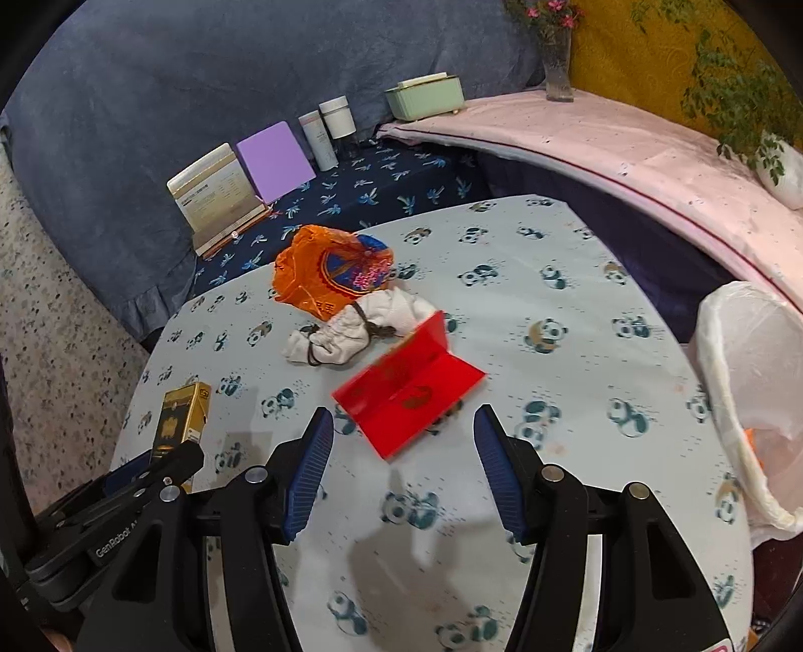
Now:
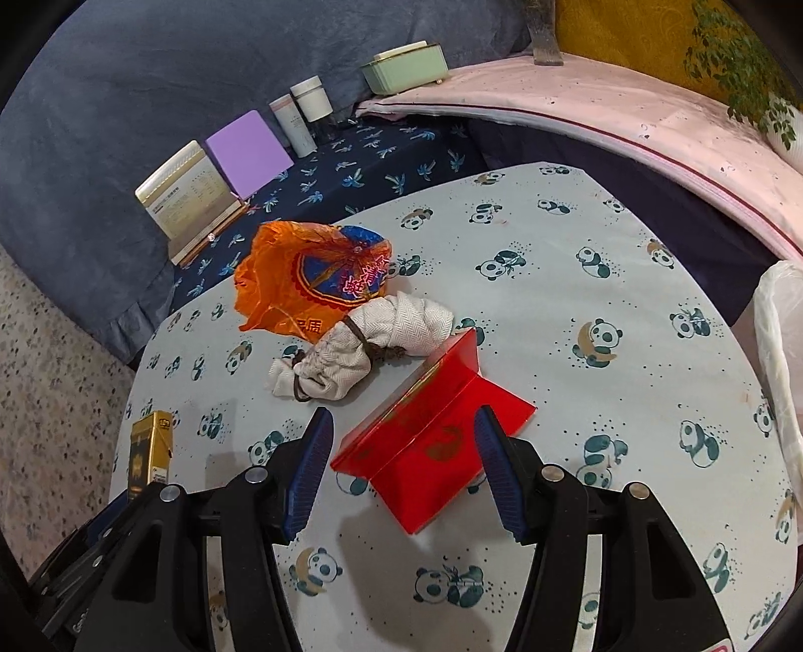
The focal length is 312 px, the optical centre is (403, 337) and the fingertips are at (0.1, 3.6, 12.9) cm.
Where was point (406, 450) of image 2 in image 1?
[387, 403]
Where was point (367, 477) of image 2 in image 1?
[356, 421]
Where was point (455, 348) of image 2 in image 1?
[428, 323]
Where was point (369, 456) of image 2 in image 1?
[359, 406]
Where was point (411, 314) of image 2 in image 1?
[403, 304]
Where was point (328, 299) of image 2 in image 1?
[342, 288]
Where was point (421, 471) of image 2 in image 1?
[397, 417]
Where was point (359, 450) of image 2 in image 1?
[353, 401]
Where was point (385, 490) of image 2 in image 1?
[369, 431]
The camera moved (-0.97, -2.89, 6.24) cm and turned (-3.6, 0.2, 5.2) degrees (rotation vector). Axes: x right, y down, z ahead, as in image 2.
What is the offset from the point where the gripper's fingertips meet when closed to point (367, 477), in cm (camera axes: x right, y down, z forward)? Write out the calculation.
Match in image 1: (356, 421)
Lens distortion: too large to triangulate
Depth ≈ 15.8 cm
Right of the camera ≈ -2.0 cm
Down from the camera ≈ 7.7 cm
Offset = (right, down, depth) - fingertips = (-2.0, 7.7, 15.8) - (0.1, 3.6, 12.9) = (-2.1, 4.1, 2.9) cm
Between the fingers? no
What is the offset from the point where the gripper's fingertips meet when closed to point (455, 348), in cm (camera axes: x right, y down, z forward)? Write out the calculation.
Match in image 1: (428, 323)
Lens distortion: small
With the camera's turn undone = (428, 323) rotated by (3.6, -0.2, -5.2) degrees = (425, 301)
Disparity in y = 301 - 348 = -47 px
Pixels from centre = 301 - 337 = -36 px
Depth = (focal length × move down - pixels from centre × move ahead) / disparity = (312 × (-2.89) - (-36) × 6.24) / (-47) = (-901.68 - (-224.64)) / (-47) = -677.04 / (-47) = 14.4 cm
Right of the camera = (x - centre x) × depth / focal length = (455 - 403) × 14.4 / 312 = 2.4 cm
Down from the camera = (y - centre y) × depth / focal length = (348 - 337) × 14.4 / 312 = 0.5 cm
Offset = (right, down, depth) - fingertips = (2.4, 0.5, 14.4) - (0.1, 3.6, 12.9) = (2.3, -3.1, 1.5) cm
Between the fingers? no
